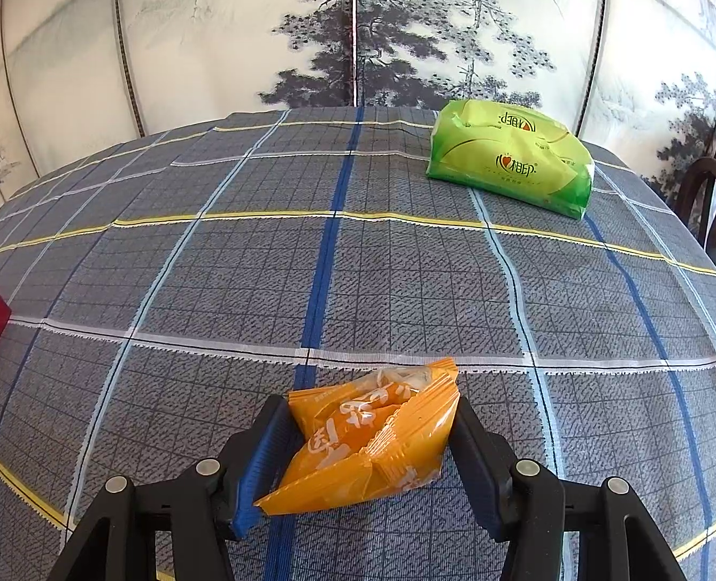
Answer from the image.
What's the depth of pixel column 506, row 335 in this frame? The picture puts pixel column 506, row 335 at a depth of 146 mm.
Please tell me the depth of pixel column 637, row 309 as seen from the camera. Along the camera's viewing axis, pixel column 637, row 309 is 156 mm out.
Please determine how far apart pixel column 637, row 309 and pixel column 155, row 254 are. Pixel column 637, row 309 and pixel column 155, row 254 are 323 mm apart.
